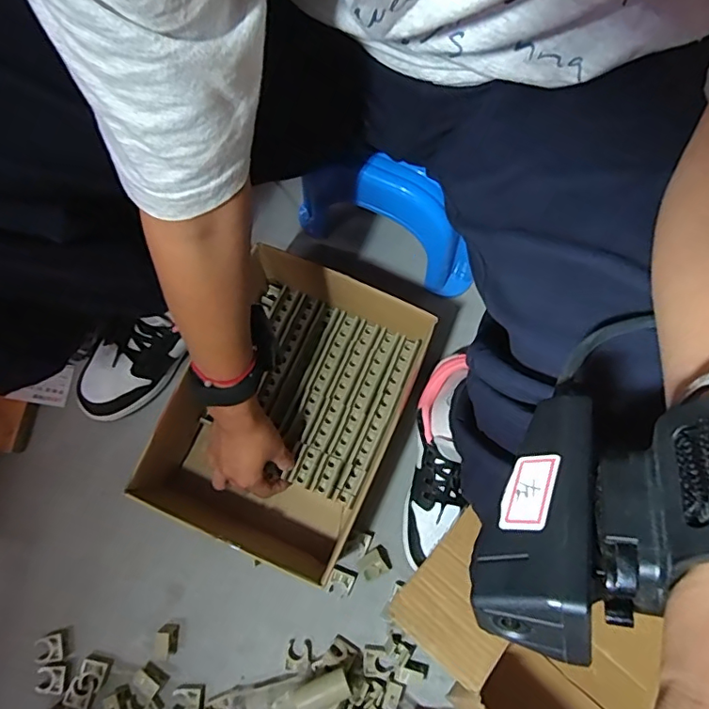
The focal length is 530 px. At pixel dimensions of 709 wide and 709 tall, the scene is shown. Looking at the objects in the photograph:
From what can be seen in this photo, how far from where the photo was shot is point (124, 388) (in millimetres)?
612

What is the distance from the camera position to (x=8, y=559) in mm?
613

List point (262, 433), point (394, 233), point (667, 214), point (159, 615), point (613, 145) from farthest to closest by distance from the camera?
point (394, 233) → point (159, 615) → point (262, 433) → point (613, 145) → point (667, 214)

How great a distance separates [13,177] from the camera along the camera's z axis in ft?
1.021

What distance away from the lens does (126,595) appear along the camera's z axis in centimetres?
60.5

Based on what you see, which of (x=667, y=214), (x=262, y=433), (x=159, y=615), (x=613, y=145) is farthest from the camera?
(x=159, y=615)

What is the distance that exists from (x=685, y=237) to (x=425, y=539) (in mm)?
475

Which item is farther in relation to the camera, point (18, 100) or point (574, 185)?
point (18, 100)

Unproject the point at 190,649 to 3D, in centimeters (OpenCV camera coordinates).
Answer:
(-18.6, 33.5, 59.8)

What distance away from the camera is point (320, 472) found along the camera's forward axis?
24.46 inches

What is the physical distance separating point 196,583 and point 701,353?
604 mm

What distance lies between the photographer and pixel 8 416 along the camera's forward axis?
0.645 meters

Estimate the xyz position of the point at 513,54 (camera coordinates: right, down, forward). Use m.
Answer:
(0.096, -0.181, 0.317)

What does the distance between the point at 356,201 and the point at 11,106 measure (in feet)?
1.117

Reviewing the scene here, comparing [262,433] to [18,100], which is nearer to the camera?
[18,100]

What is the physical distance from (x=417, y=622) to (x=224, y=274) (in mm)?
342

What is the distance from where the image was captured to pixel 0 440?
25.07 inches

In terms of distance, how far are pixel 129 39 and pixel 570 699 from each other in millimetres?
638

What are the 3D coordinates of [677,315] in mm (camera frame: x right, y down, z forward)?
(102, -12, 167)

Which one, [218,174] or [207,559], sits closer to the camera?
[218,174]

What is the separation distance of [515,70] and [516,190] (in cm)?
7.6

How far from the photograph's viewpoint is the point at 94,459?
0.648 meters

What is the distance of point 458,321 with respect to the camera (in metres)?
0.686
